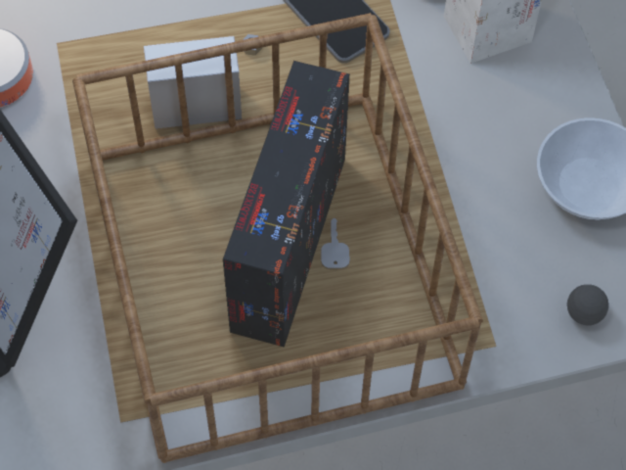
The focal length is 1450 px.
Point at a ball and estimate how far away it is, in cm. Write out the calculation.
Location: (588, 305)
Opposite edges: (573, 290), (602, 319)
Size in the image = √((602 - 573)² + (319 - 290)²) = 41 px
Actual size ≈ 3.9 cm
Distance = focal length · actual size / size in the image = 1450 · 3.9 / 41 = 137.9 cm
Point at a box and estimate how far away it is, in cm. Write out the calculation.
Location: (287, 204)
Opposite edges: (243, 335), (329, 69)
Size in the image = √((329 - 243)² + (335 - 69)²) = 280 px
Actual size ≈ 26.6 cm
Distance = focal length · actual size / size in the image = 1450 · 26.6 / 280 = 137.8 cm
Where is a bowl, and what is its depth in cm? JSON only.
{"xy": [585, 167], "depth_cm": 149.3}
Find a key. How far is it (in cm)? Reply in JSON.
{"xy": [335, 252], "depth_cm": 144.4}
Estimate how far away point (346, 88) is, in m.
1.366
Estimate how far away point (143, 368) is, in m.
1.225
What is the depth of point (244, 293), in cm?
131.7
